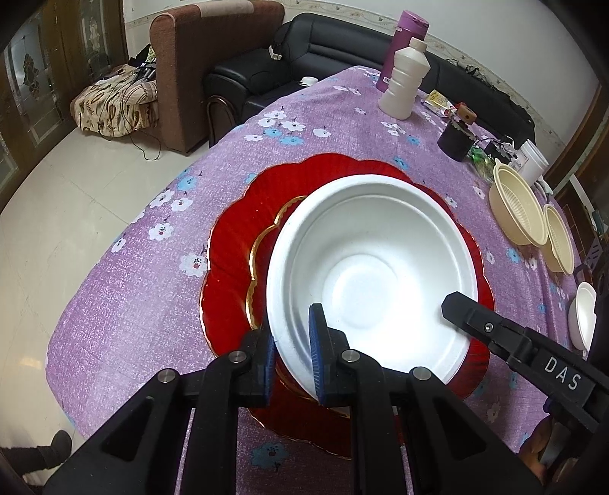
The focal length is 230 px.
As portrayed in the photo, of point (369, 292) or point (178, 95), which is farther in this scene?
point (178, 95)

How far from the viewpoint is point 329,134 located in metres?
0.25

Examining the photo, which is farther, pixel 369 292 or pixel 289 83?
pixel 289 83

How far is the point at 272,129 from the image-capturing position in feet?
0.79

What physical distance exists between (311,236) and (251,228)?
39 mm

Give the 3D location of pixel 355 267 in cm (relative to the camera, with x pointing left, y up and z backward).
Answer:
(-4.2, -1.2, -15.4)

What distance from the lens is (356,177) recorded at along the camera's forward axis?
12.3 centimetres

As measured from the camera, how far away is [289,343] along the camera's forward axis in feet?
0.31

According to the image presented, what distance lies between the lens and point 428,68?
254 mm

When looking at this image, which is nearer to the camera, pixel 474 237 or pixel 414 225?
pixel 414 225

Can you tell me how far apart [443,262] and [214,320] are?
5.61 inches

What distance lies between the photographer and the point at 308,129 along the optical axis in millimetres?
251

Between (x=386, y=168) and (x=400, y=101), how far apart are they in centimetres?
25.3

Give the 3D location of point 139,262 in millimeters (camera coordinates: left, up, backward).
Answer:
(115, -9, -148)

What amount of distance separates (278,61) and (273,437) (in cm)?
157.5

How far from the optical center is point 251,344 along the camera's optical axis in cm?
8.8

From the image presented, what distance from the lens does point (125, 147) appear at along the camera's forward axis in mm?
1289

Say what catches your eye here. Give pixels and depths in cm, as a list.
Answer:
- white bowl [373,274]: 15.4 cm
- stacked red plates [236,243]: 13.2 cm
